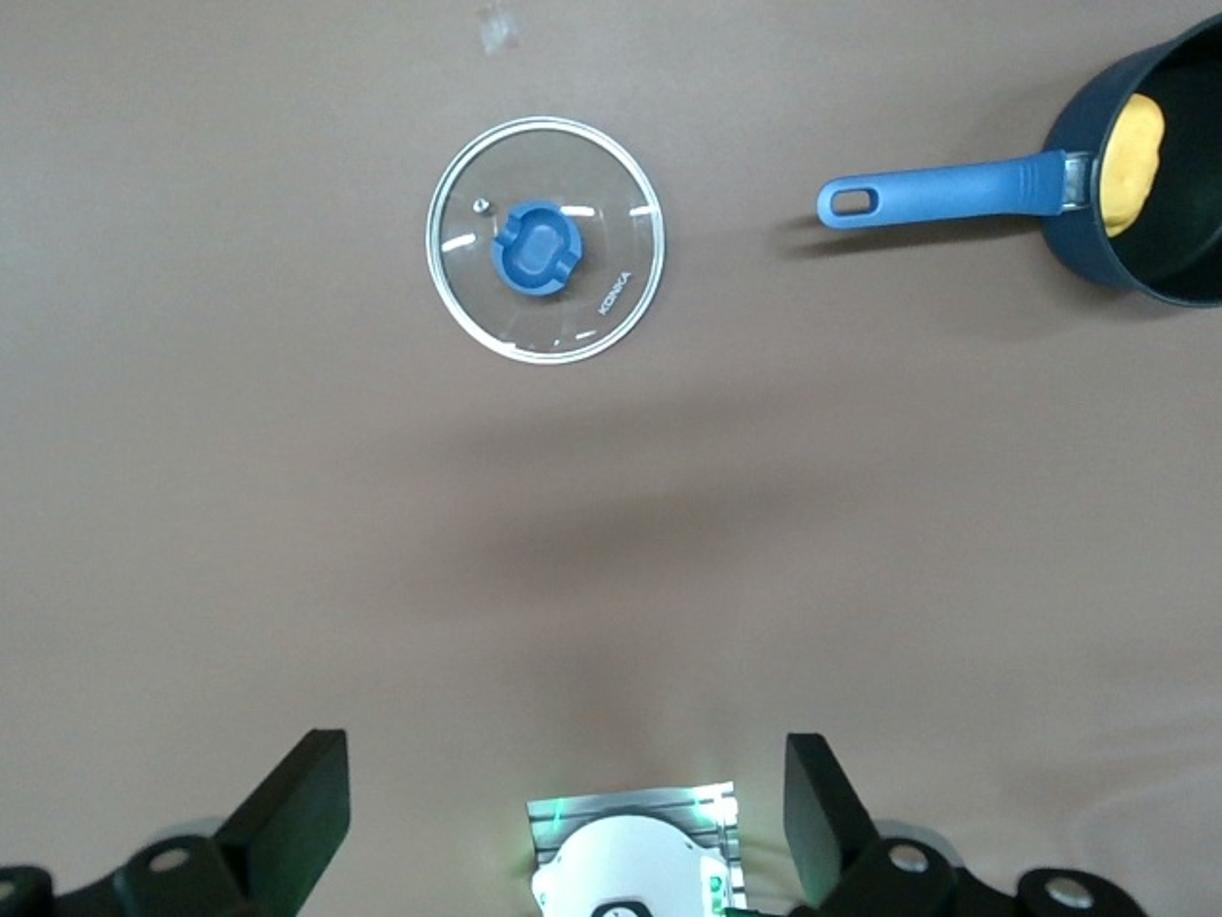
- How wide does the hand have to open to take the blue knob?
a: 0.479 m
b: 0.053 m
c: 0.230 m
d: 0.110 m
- b
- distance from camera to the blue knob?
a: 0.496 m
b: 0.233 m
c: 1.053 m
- a
